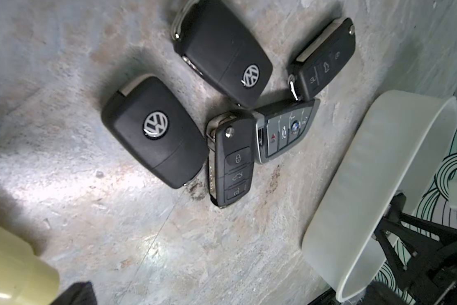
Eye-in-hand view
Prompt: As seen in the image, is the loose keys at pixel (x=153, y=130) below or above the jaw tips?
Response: Above

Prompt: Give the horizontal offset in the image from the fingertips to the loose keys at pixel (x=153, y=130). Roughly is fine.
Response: 3 cm to the left

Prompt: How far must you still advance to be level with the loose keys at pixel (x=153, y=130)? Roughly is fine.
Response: Approx. 6 cm

